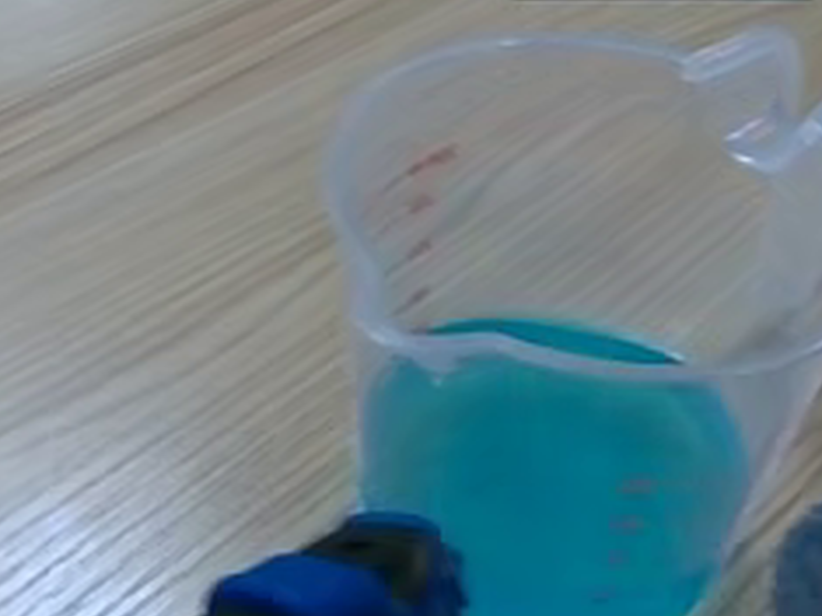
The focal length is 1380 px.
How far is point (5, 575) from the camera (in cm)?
26.3
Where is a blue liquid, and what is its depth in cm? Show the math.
Position in the image: (585, 495)
Edges: (369, 505), (743, 505)
Size in pixels = 743 - 369 = 374 px
True size ≈ 6.8 cm
Distance from the camera = focal length · true size / size in pixels = 1380 · 6.8 / 374 = 25.1 cm
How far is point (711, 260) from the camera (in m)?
0.281
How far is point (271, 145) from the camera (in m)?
0.366
